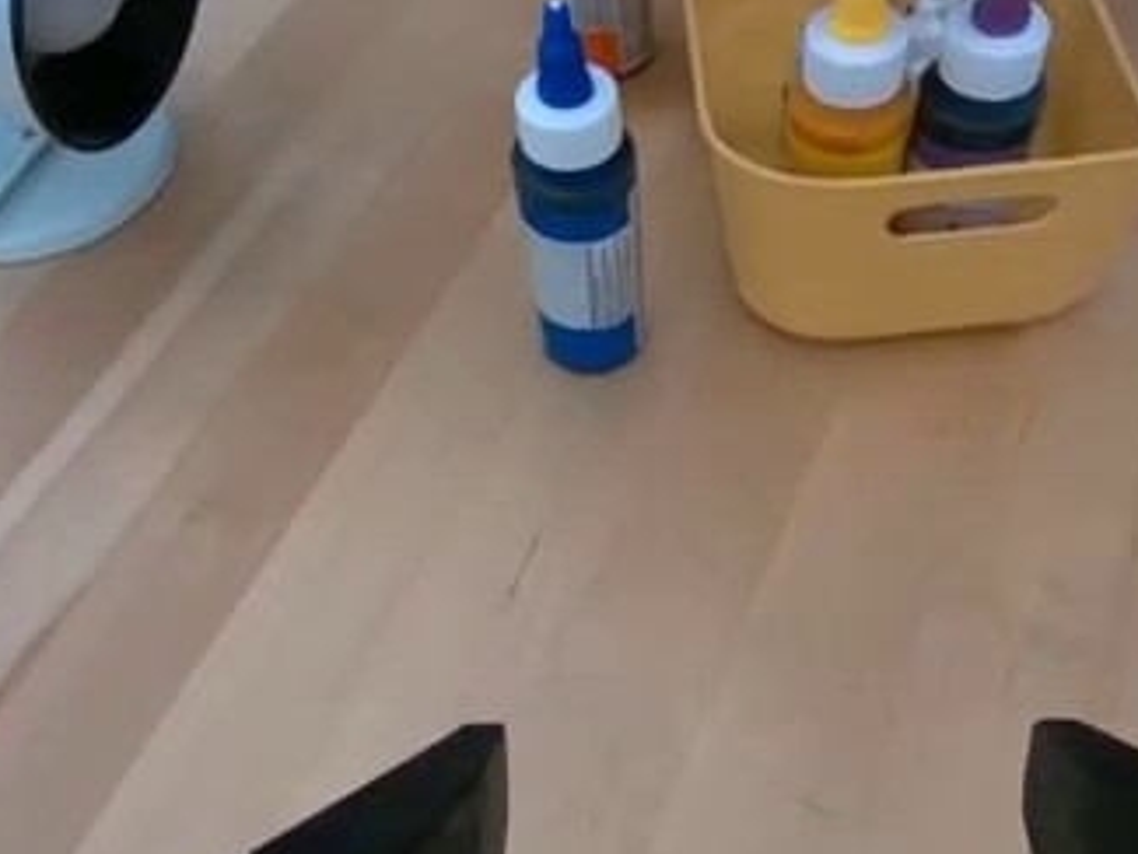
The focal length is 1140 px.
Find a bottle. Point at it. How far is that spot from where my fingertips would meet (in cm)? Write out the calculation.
Where the fingertips would meet: pixel (742, 781), depth ≈ 11.0 cm
Bottle: pixel (576, 148), depth ≈ 29.5 cm
Ahead = object depth - fingertip depth = 29.5 - 11.0 = 18.5 cm
Right of the fingertips ≈ -2.6 cm
Down from the fingertips ≈ -13.2 cm
Distance = √(ahead² + right² + down²) = √(18.5² + (-2.6)² + (-13.2)²) = 22.9 cm
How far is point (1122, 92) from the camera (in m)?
0.350
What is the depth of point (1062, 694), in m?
0.307
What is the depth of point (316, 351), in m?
0.380
